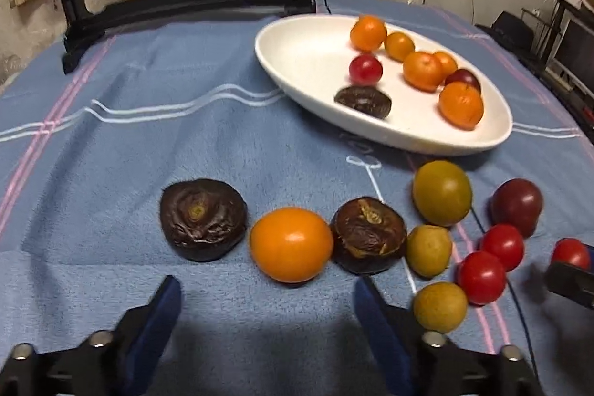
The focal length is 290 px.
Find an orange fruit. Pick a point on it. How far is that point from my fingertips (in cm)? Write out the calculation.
Where the fingertips would meet: pixel (266, 283), depth ≈ 13.1 cm
Orange fruit: pixel (291, 244), depth ≈ 12.2 cm
Ahead = object depth − fingertip depth = 12.2 − 13.1 = -0.9 cm
Right of the fingertips ≈ 1.1 cm
Down from the fingertips ≈ -1.9 cm
Total distance = √(ahead² + right² + down²) = √((-0.9)² + 1.1² + (-1.9)²) = 2.4 cm
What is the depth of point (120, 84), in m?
0.249
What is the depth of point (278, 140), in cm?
19.6
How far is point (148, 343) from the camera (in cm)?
7.7
